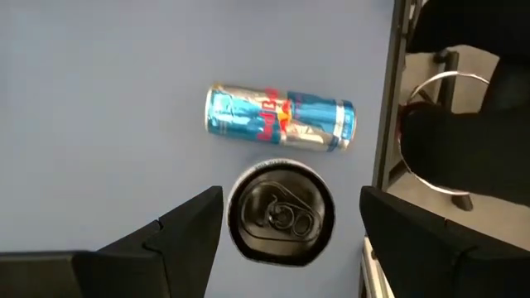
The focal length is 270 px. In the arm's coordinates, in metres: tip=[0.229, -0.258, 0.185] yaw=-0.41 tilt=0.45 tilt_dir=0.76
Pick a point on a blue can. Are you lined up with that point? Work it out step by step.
Blue can: pixel (295, 119)
Going straight down, the gripper lands at: (280, 193)
Error right in the image ≈ 0.038 m
Error up in the image ≈ 0.057 m
Image right, in the arm's axes = (cos(yaw), sin(yaw)) = (cos(-0.41), sin(-0.41)) = (0.917, -0.399)
Image up, in the arm's axes = (-sin(yaw), cos(yaw)) = (0.399, 0.917)
Move = error right · image right + error up · image up = 0.038 · (0.917, -0.399) + 0.057 · (0.399, 0.917) = (0.058, 0.037) m
New position = tip + move = (0.229, -0.258) + (0.058, 0.037) = (0.287, -0.221) m
Length of the move = √(0.058² + 0.037²) = 0.069 m
Lined up (within 0.02 m)? 0.069 ≥ 0.02, so no
